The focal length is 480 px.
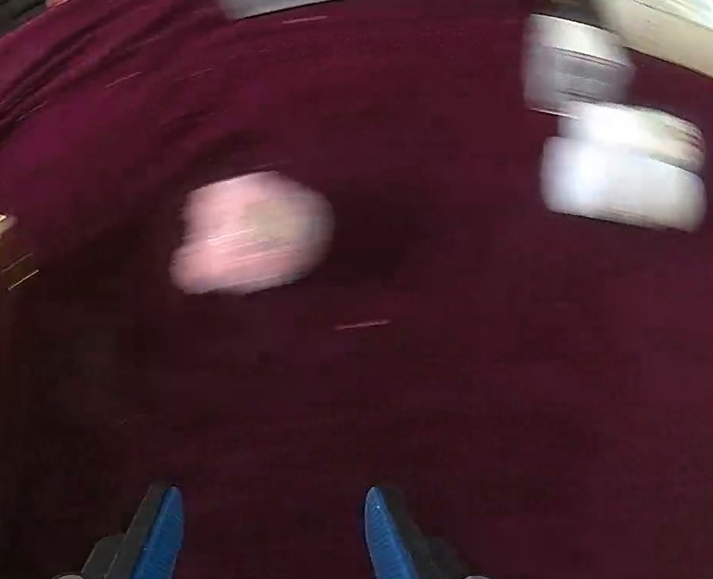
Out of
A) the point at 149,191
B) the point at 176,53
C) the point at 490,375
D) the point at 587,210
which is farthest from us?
the point at 176,53

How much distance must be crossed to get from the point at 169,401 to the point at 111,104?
9.84 inches

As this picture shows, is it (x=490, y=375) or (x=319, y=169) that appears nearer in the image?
(x=490, y=375)

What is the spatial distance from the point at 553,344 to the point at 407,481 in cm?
8.4

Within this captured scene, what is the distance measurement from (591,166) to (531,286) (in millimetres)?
74

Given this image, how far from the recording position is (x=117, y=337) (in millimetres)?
218

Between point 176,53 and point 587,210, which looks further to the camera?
point 176,53

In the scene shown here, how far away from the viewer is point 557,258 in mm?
209

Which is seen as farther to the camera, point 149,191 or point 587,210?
point 149,191

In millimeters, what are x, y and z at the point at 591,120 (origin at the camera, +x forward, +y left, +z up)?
(216, -123, 91)

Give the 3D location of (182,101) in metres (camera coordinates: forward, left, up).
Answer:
(0.298, 0.113, 0.135)

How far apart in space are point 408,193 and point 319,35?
163 mm

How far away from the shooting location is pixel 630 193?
0.202 m

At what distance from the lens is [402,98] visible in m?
0.268

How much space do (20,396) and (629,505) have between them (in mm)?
304

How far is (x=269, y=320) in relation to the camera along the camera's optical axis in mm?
211

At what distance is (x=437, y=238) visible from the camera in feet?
0.724

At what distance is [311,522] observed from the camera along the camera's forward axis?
16.8 centimetres

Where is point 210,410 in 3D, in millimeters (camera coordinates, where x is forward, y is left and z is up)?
(195, 63, -52)

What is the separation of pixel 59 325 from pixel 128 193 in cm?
9.0

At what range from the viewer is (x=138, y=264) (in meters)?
0.237

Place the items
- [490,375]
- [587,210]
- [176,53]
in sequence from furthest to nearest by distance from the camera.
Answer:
[176,53], [587,210], [490,375]

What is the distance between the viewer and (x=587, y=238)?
8.35 inches
